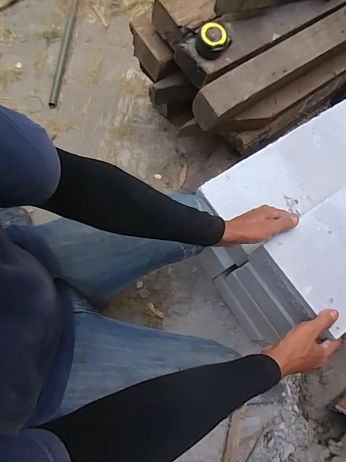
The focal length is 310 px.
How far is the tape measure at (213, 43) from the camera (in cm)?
70.0
